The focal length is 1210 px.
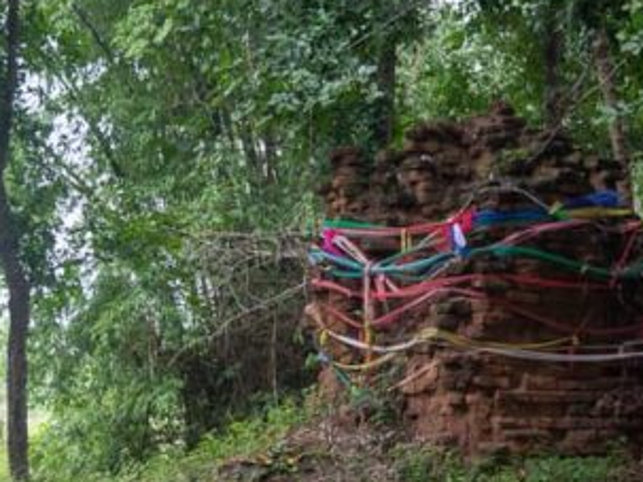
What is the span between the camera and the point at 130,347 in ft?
38.5

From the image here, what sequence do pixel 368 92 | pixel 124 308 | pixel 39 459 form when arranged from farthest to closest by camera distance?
pixel 39 459
pixel 124 308
pixel 368 92

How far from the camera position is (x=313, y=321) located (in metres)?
9.01

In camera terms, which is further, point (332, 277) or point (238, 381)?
point (238, 381)

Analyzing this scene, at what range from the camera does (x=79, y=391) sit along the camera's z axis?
12.7m

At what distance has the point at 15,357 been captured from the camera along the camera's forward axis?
10399 millimetres

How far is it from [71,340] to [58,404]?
75 centimetres

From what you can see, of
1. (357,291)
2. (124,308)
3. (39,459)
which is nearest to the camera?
(357,291)

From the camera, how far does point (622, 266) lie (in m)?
7.45

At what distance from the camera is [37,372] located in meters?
13.1

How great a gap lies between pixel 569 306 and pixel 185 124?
588cm

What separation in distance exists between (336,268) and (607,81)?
2402 mm

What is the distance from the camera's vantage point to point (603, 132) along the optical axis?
1046cm

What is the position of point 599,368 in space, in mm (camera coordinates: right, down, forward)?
(1705, 780, 7302)

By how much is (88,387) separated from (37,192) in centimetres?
212

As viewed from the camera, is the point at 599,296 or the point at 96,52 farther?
the point at 96,52

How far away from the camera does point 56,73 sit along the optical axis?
1185cm

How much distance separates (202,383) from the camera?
12.0 meters

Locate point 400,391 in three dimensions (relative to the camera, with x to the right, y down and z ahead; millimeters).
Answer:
(504, 969, 7729)

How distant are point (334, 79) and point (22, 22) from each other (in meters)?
5.30

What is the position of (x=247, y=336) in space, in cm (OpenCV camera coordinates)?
(-72, 93, 1181)

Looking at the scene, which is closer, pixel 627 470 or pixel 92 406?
pixel 627 470

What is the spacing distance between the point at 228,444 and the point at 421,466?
219 centimetres
